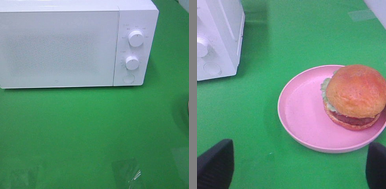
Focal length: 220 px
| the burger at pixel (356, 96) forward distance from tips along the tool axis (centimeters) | 19.8 |
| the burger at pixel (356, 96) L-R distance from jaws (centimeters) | right 7.6 |
